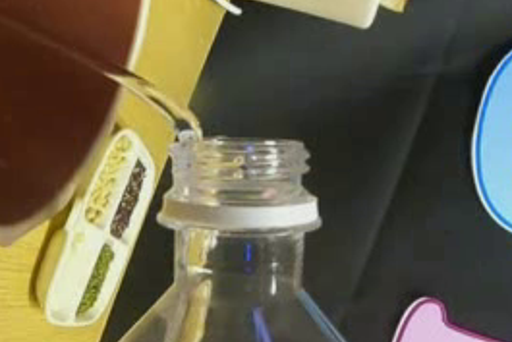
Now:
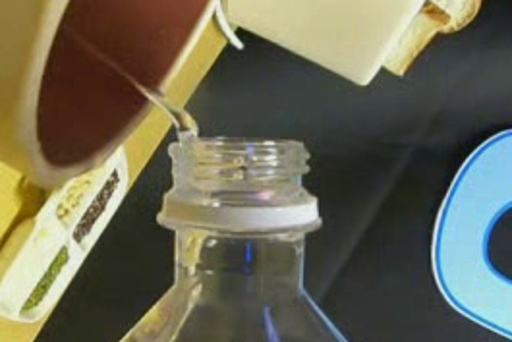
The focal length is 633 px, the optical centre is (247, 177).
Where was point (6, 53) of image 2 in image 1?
out of view
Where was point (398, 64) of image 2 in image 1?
[395, 1]
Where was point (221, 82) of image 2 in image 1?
[229, 50]
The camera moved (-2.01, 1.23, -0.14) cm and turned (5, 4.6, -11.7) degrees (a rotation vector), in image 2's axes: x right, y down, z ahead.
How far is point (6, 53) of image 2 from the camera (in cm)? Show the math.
In image 1: out of view, so can't triangulate
Estimated depth ~ 7.9 cm
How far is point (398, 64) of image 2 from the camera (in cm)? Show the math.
In image 1: (395, 1)
Lens distortion: too large to triangulate
Estimated depth ~ 54.2 cm
